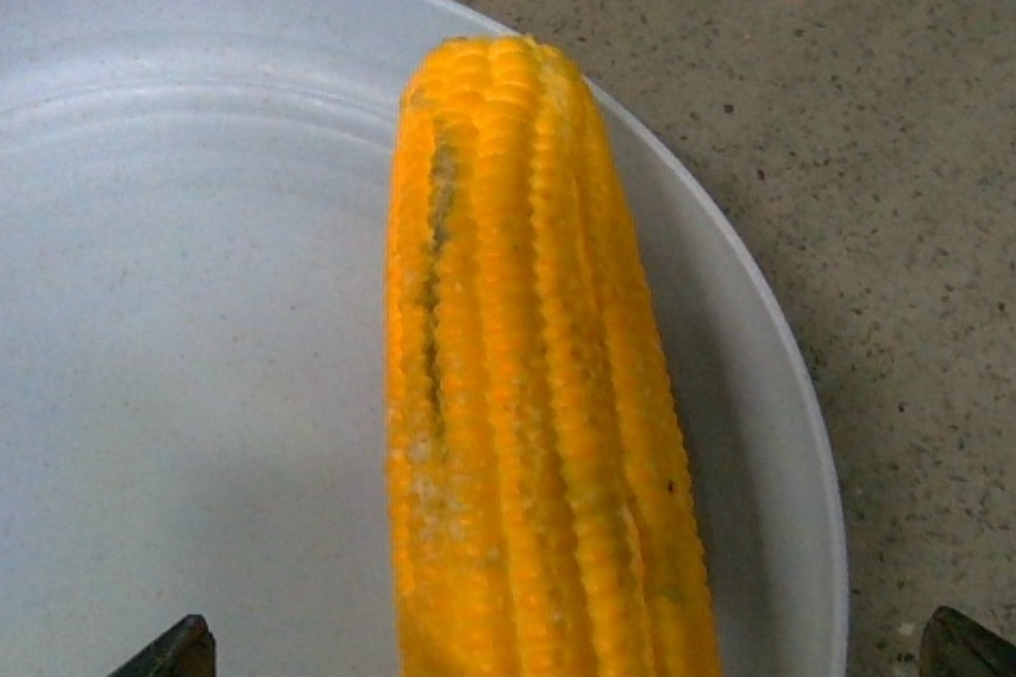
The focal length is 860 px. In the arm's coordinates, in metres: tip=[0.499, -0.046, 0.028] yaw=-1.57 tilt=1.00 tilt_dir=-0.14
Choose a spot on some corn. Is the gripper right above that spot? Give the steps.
Corn: at (548, 523)
Spot straight below the gripper: (530, 661)
Offset right in the image ~ 0.002 m
Offset up in the image ~ 0.018 m
Image right, in the arm's axes = (cos(yaw), sin(yaw)) = (cos(-1.57), sin(-1.57)) = (0.001, -1.000)
Image up, in the arm's axes = (-sin(yaw), cos(yaw)) = (1.000, 0.001)
Move = offset right * image right + offset up * image up = 0.002 * (0.001, -1.000) + 0.018 * (1.000, 0.001) = (0.018, -0.002) m
New position = tip + move = (0.499, -0.046) + (0.018, -0.002) = (0.517, -0.048) m
Length of the move = sqrt(0.018**2 + (-0.002)**2) = 0.018 m
Lined up (within 0.02 m)? 0.018 < 0.02, so yes
